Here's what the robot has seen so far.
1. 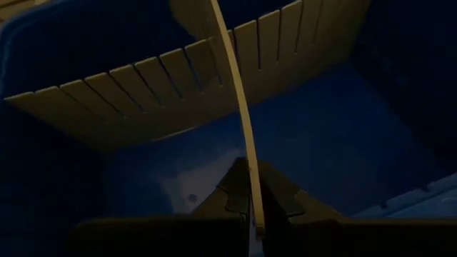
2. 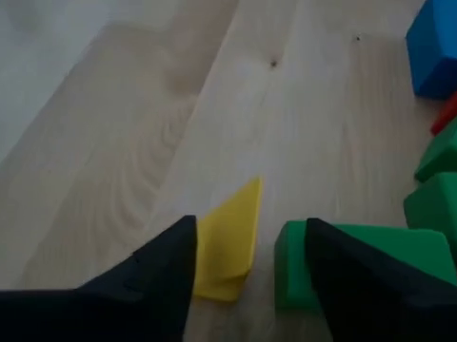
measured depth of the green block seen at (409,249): 4.4 in
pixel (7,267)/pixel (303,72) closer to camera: pixel (7,267)
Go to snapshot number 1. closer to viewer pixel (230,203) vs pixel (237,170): pixel (230,203)
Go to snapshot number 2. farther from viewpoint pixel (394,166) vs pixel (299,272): pixel (394,166)
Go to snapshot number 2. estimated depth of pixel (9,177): 6.1 in
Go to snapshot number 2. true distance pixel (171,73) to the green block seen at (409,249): 6.2 in
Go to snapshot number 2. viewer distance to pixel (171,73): 7.6 in
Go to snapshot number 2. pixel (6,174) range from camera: 6.2 in
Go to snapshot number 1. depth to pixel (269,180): 3.2 in
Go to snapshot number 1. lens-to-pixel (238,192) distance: 2.8 in
